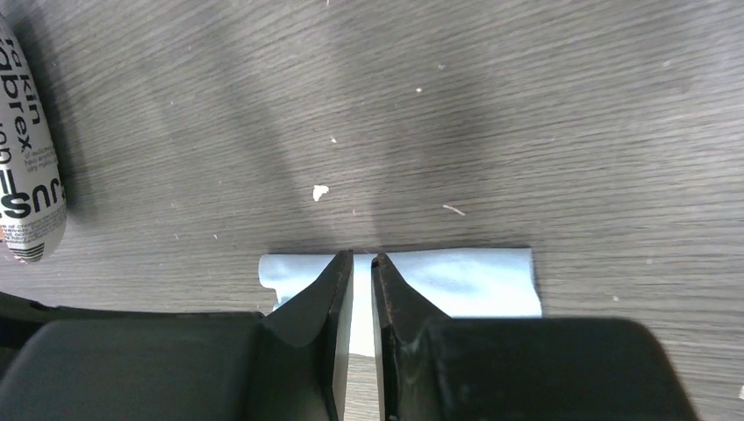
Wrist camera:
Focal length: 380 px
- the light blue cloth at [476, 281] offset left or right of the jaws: right: 4.9 centimetres
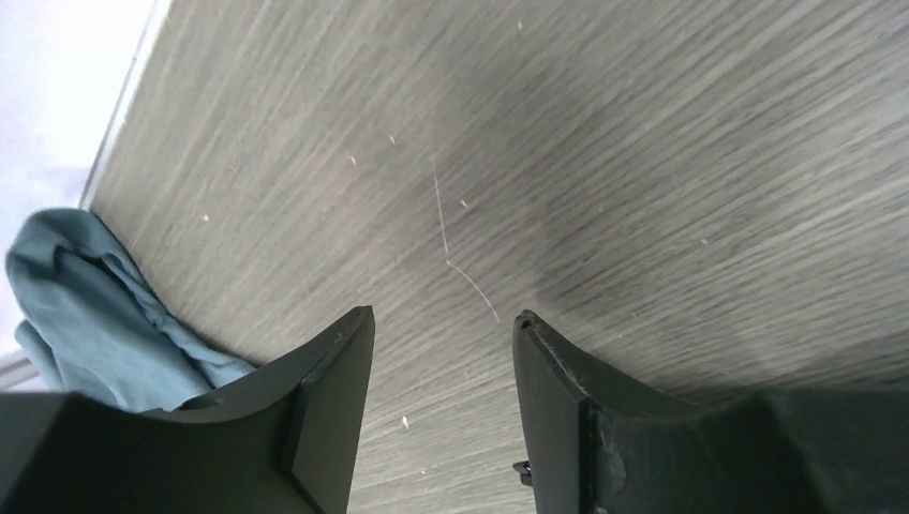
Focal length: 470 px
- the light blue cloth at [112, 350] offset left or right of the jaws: left: 19.7 centimetres
